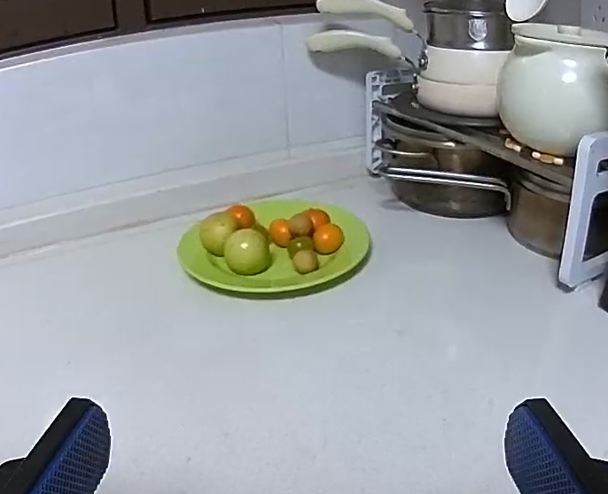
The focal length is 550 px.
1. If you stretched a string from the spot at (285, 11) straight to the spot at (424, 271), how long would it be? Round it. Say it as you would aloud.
Forty-six centimetres.
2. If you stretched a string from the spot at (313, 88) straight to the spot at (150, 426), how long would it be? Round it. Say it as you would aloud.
Fifty-five centimetres.
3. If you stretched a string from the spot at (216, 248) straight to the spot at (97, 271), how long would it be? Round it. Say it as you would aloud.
Fifteen centimetres.
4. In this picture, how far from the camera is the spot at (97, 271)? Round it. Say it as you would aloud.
Sixty-three centimetres.
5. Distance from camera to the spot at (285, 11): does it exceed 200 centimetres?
No.
